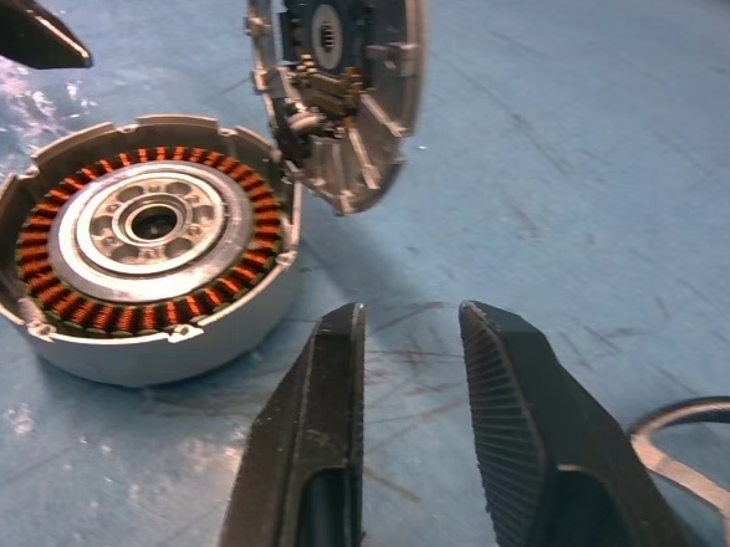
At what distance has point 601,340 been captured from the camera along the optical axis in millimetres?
173

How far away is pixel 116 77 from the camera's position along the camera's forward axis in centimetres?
24.1

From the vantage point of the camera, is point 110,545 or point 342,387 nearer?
point 342,387

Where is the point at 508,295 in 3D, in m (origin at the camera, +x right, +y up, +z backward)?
(0.052, -0.008, -0.181)

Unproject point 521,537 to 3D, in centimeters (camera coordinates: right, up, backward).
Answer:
(2.2, -3.7, -7.0)

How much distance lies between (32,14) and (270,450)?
0.648ft

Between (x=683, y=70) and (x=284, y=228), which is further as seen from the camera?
(x=683, y=70)

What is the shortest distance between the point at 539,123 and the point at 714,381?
0.468 ft

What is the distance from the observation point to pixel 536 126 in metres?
0.248

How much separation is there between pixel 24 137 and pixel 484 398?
0.738 ft

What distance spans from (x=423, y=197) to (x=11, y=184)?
0.148 meters

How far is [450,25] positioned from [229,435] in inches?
10.80

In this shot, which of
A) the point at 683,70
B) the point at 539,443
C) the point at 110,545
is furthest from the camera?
the point at 683,70

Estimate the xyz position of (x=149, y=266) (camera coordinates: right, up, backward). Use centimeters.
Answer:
(-6.3, 0.2, -14.2)

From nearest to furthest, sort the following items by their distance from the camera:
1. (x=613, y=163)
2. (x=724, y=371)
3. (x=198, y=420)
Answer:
1. (x=198, y=420)
2. (x=724, y=371)
3. (x=613, y=163)

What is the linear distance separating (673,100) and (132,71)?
11.56 inches

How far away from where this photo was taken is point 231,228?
15.5 centimetres

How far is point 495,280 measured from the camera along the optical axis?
185mm

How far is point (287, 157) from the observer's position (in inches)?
6.33

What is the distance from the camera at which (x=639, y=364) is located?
16.9cm

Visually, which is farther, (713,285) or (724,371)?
(713,285)

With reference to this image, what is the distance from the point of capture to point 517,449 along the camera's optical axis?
2.80 inches

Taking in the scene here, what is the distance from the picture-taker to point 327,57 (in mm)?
133
